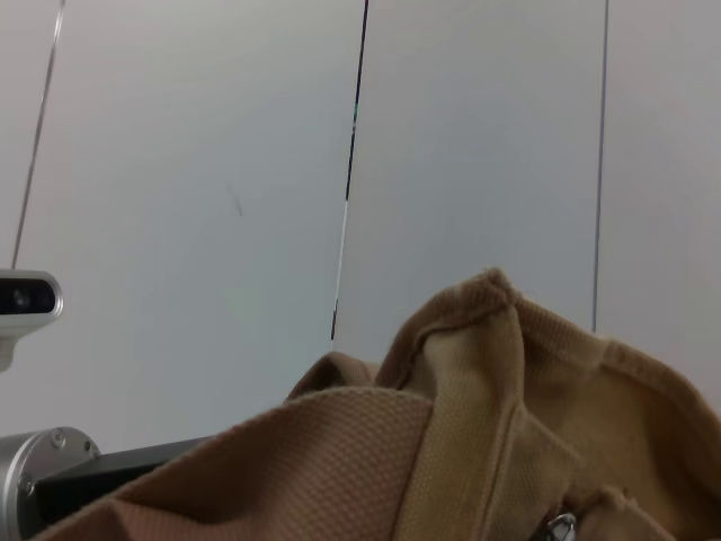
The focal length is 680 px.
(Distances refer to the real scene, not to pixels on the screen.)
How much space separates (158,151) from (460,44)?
14.56 inches

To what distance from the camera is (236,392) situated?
841 millimetres

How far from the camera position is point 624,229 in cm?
62.4

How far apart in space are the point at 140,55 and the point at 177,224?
0.20 metres

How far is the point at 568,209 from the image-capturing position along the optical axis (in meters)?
0.66

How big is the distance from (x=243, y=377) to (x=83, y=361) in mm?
185

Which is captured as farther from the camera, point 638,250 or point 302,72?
point 302,72

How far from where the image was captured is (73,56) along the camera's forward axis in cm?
77.0

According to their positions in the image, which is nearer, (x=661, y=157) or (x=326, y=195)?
(x=661, y=157)

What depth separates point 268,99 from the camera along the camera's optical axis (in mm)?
877

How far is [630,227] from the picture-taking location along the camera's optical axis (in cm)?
62.1

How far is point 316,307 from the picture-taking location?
890 mm

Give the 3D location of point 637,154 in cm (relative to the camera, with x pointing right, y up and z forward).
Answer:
(24.4, 10.7, 62.5)

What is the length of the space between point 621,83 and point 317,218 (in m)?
0.41

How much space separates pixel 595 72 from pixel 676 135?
106 millimetres

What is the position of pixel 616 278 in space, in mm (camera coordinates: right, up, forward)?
(226, -6, 624)

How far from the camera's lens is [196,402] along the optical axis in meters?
0.82

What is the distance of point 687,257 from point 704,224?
0.100 ft

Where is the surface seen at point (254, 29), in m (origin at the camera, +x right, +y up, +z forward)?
(-0.145, 0.308, 0.873)

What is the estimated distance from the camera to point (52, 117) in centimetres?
75.6
